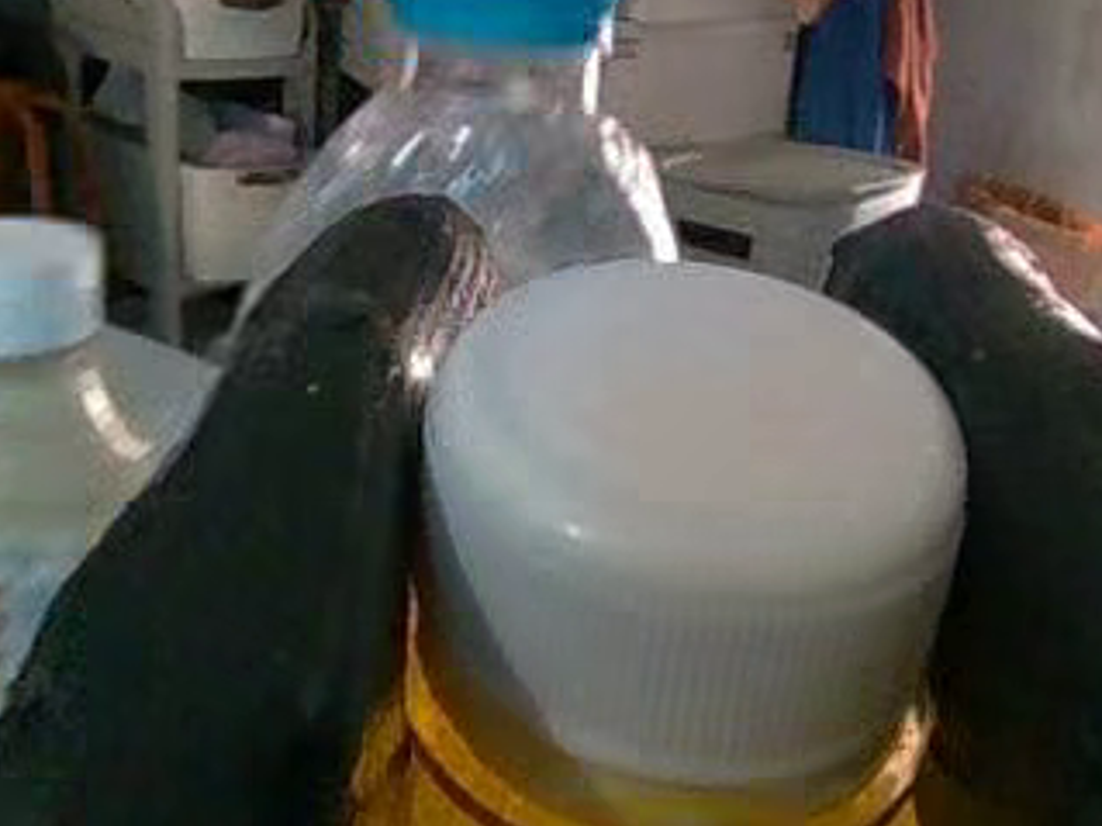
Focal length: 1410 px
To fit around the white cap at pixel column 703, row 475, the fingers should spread 2.5 centimetres.
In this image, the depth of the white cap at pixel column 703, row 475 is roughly 6.5 centimetres.
